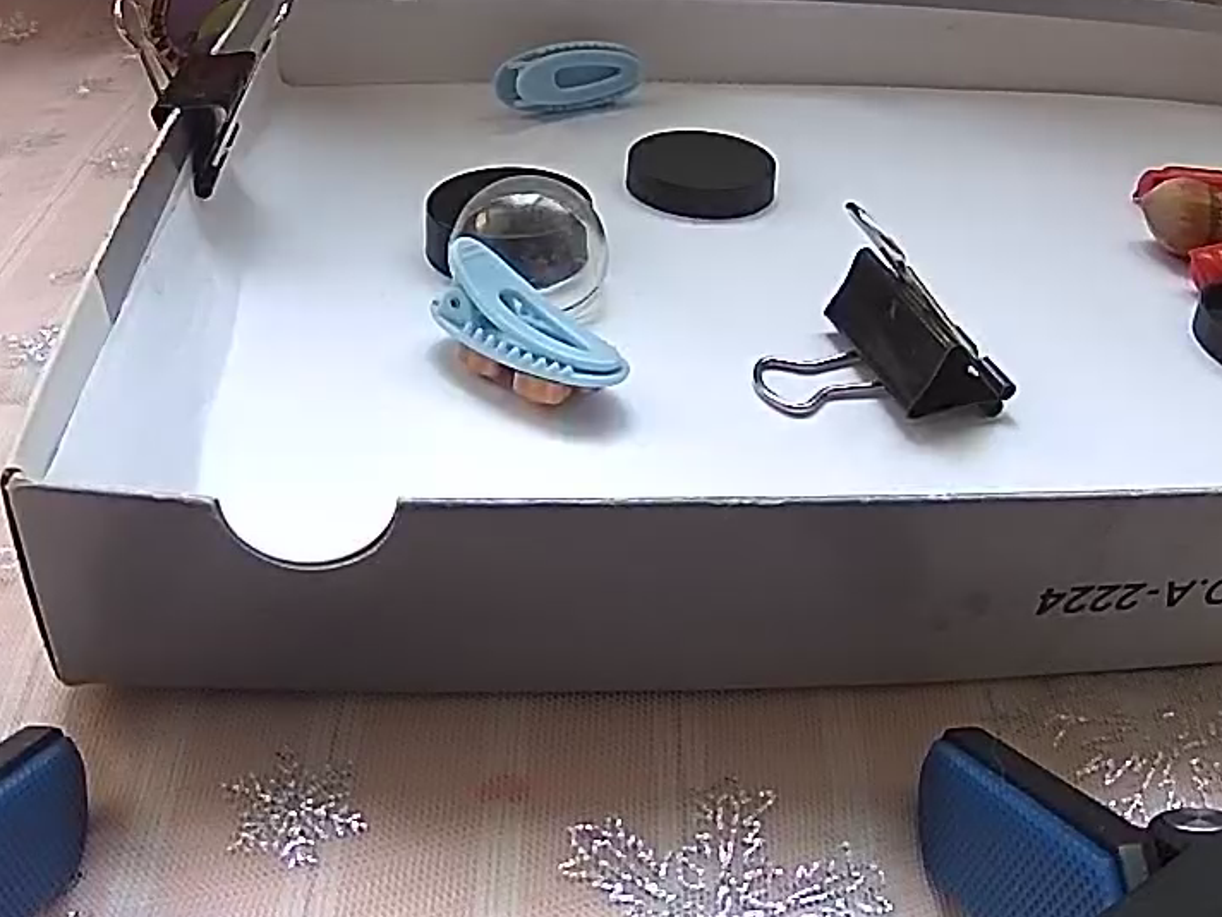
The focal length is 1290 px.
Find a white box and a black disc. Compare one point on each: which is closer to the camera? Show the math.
White box: pixel (237, 522), depth ≈ 14.8 cm
Black disc: pixel (685, 174), depth ≈ 27.5 cm
Compare the depths: 14.8 < 27.5
Closer to the camera: white box
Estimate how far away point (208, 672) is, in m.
0.161
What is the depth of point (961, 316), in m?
0.244
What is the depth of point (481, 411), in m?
0.215
